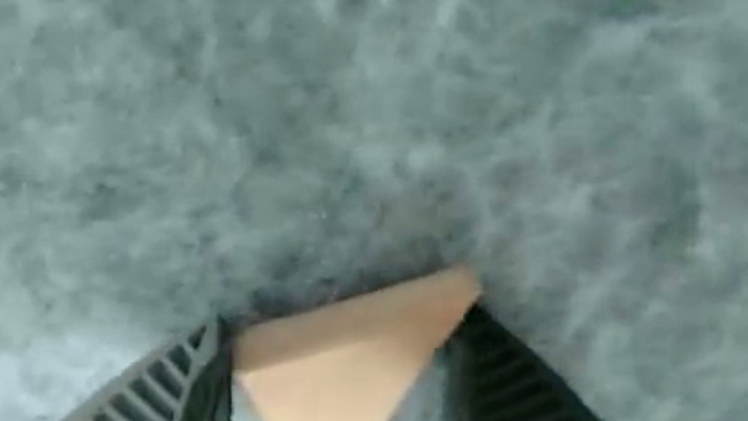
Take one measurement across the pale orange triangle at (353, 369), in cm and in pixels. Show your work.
Real span ≈ 2.0 cm
Opposite edges: (283, 318), (400, 403)
Span in pixels = √((400 - 283)² + (403 - 318)²) = 145 px
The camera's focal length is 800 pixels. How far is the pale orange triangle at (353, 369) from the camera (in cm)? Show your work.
Depth = focal length · real span / span in pixels = 800 · 2.0 / 145 = 11.0 cm
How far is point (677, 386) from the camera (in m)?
0.124
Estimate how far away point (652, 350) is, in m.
0.121
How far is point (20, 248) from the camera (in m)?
0.106
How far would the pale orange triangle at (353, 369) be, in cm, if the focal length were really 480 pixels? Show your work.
Depth = focal length · real span / span in pixels = 480 · 2.0 / 145 = 6.6 cm
